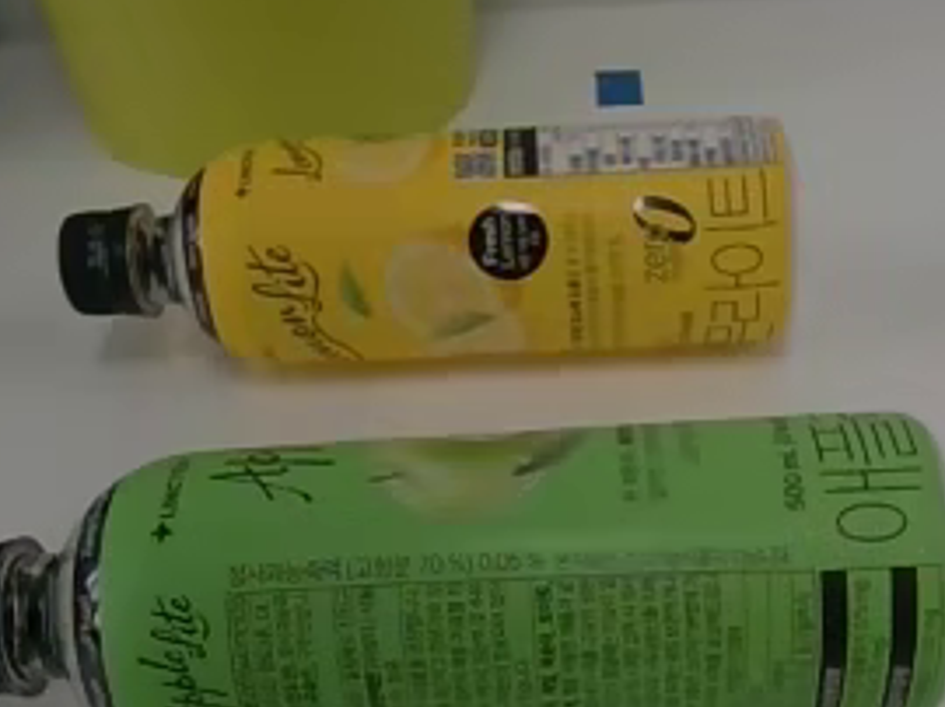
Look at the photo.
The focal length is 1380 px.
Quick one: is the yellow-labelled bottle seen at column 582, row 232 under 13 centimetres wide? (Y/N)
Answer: Y
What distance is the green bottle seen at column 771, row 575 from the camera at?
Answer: about 24.9 centimetres
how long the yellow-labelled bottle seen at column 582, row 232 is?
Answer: about 20.2 centimetres
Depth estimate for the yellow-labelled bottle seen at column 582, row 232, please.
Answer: about 36.6 centimetres
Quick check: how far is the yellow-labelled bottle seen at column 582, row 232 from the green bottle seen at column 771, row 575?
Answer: about 15.0 centimetres
